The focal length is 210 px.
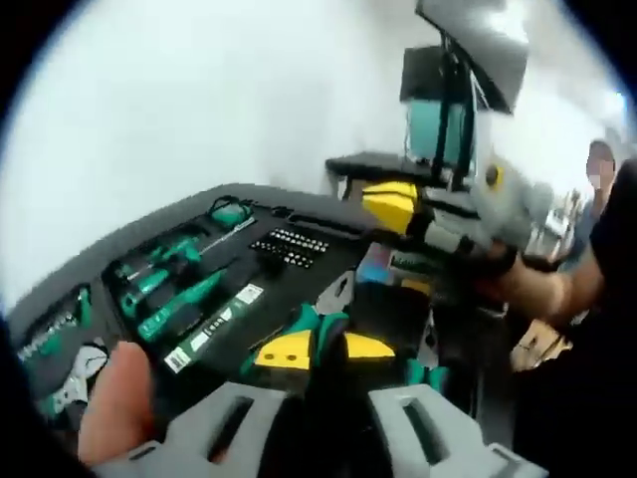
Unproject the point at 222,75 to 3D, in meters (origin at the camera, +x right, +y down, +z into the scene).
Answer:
(-0.280, -0.457, 0.405)

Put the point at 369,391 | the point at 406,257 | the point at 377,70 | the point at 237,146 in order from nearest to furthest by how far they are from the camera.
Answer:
the point at 369,391 → the point at 406,257 → the point at 237,146 → the point at 377,70

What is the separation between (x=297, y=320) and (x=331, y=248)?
109mm

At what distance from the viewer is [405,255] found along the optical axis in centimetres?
23.4

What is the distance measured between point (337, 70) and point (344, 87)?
123 mm

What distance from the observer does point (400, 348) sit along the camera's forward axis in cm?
12.7

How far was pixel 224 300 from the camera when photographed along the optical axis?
0.505 feet

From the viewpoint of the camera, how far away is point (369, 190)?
0.662 feet

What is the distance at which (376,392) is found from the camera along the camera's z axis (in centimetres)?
5.4

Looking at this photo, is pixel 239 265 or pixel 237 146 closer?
pixel 239 265

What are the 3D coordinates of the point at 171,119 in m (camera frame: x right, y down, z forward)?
(-0.358, -0.285, 0.343)

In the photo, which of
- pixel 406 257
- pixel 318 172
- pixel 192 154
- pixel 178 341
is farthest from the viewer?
pixel 318 172

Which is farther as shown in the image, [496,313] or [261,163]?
[261,163]

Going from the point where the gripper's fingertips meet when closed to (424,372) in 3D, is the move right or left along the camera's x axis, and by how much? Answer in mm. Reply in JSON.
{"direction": "right", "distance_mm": 70}

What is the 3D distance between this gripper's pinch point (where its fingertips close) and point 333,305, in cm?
3.5

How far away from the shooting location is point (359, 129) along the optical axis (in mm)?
1282

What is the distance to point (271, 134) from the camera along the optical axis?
68.2cm

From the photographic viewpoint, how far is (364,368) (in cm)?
7.0

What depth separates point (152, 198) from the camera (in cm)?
37.4

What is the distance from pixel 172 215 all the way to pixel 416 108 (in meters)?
0.983

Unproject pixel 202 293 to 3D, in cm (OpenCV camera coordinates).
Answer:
(-10.3, 4.6, 15.7)

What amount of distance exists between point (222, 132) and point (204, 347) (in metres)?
0.583

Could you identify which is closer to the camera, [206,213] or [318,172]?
[206,213]

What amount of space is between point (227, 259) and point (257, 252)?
34mm

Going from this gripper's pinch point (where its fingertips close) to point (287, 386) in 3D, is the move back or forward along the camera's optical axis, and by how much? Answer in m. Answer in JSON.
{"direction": "back", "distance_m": 0.066}

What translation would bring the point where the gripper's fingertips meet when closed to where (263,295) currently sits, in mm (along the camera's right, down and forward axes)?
(-46, -5, 40)

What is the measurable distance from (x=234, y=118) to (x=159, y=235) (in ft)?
1.490
